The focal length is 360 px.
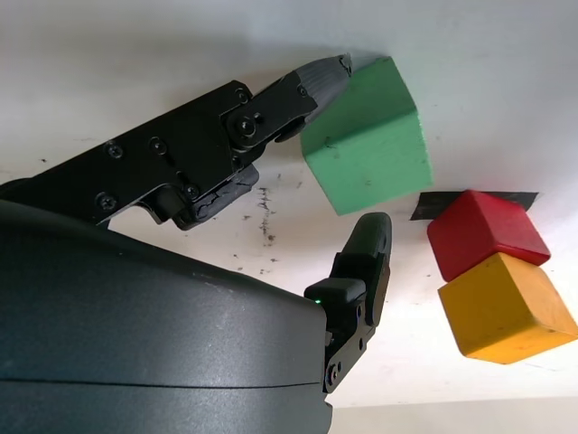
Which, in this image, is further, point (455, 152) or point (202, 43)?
point (455, 152)

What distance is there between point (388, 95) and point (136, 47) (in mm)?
111

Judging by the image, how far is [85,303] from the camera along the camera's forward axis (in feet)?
0.168

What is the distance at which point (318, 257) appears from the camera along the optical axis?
0.286m

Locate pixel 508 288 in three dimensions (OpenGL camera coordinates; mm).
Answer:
(116, -39, -192)

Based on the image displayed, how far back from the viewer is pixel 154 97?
17.2 centimetres

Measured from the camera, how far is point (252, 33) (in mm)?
152

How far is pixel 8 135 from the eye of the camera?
182 millimetres

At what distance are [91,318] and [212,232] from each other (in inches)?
8.02

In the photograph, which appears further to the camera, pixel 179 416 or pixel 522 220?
pixel 522 220

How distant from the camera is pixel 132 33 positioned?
0.488 ft

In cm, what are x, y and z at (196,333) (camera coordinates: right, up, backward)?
(-1.8, -2.1, -6.4)

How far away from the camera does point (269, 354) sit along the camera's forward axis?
78 mm

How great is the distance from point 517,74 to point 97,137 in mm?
218

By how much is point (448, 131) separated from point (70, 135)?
0.204 metres

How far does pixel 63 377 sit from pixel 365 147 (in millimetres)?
129

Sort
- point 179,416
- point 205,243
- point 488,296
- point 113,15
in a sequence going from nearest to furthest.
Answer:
point 179,416, point 113,15, point 488,296, point 205,243

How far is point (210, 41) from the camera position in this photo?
0.153 meters

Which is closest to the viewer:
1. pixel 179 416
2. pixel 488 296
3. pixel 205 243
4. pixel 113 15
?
pixel 179 416

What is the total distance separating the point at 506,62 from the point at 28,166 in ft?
0.847

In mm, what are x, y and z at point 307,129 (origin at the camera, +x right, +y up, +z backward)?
(5, 38, -156)

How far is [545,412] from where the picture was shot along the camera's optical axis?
30.94 inches

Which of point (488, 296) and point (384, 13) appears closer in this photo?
point (384, 13)
